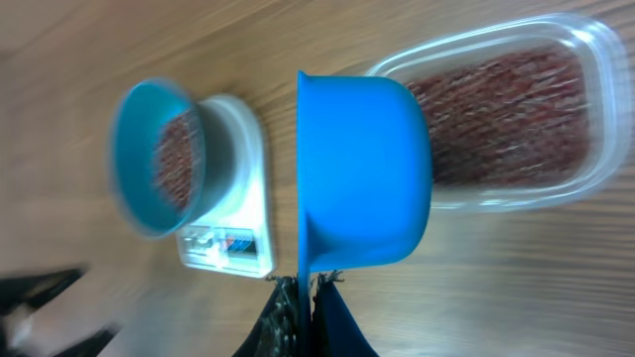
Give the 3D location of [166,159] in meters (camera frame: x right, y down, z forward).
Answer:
(-0.188, -0.023, 0.406)

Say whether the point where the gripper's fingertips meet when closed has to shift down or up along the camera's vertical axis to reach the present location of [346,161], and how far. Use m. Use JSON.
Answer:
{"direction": "up", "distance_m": 0.039}

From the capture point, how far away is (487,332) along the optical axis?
10.80 inches

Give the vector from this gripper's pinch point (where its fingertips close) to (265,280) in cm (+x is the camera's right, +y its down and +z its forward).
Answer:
(-6.2, 9.4, 30.8)

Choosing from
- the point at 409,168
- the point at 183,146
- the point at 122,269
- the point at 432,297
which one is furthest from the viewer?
the point at 122,269

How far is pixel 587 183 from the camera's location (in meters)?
0.180

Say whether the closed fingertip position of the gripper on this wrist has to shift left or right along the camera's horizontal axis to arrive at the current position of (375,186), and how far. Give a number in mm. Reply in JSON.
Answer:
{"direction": "right", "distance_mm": 17}

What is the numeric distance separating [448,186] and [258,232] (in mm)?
219

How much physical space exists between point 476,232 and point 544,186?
8.2 cm

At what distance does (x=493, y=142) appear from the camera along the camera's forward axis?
23.3 centimetres

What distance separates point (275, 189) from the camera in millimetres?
389

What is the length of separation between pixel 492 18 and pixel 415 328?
0.284m

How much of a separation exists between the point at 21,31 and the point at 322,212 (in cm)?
100.8

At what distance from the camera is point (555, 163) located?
8.23 inches

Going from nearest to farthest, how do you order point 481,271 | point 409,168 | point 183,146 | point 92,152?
point 409,168 → point 481,271 → point 183,146 → point 92,152

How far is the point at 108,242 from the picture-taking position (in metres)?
0.605

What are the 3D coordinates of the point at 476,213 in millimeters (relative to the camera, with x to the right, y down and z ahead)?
(139, 32, 275)

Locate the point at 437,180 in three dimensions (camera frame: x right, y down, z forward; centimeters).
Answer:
(9.8, 0.3, 25.9)

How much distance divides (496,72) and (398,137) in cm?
18.3

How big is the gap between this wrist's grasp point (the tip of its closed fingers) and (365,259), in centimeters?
1.9

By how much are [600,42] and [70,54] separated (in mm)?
829

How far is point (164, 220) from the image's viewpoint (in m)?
0.375

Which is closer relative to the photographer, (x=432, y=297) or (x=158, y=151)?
(x=432, y=297)

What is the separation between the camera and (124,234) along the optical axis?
0.574 meters

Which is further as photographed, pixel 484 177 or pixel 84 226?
pixel 84 226

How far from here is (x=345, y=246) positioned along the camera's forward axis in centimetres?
9.1
